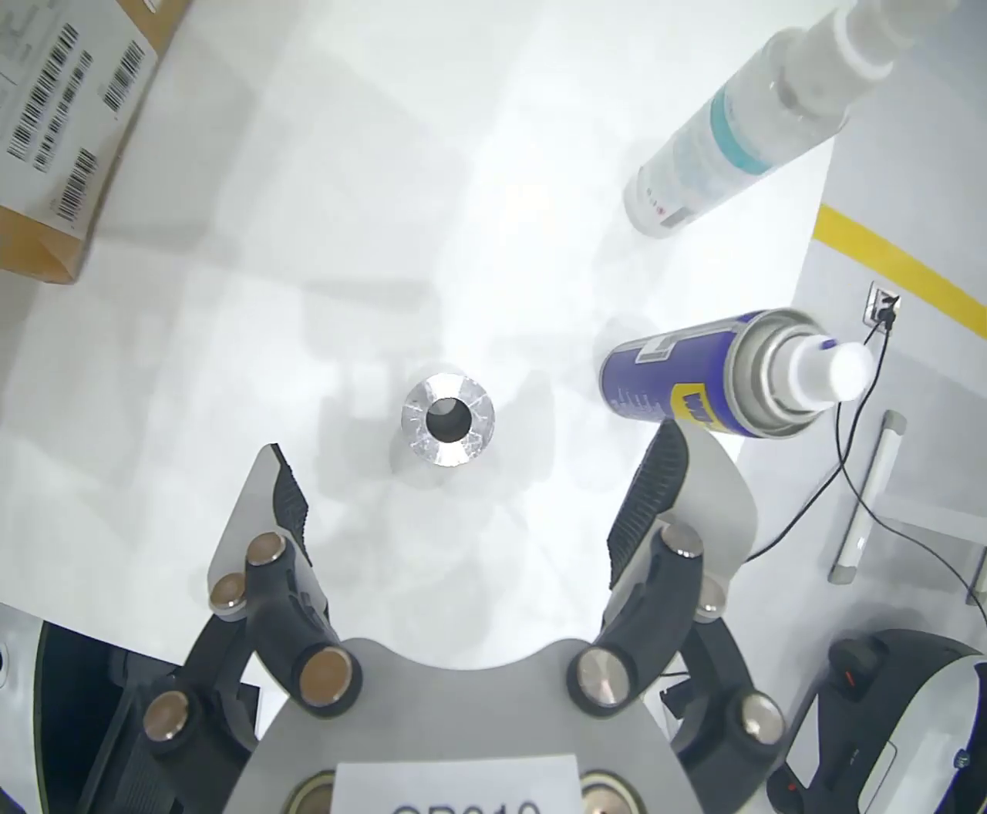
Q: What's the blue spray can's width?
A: About 4.1 centimetres.
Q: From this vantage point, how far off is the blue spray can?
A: About 11.4 centimetres.
